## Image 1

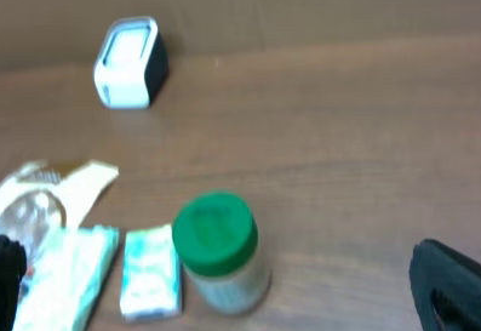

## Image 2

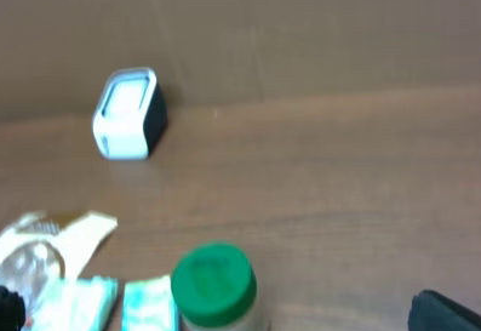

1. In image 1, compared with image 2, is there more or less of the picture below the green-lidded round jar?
more
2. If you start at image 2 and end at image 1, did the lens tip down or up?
down
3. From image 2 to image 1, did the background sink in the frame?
no
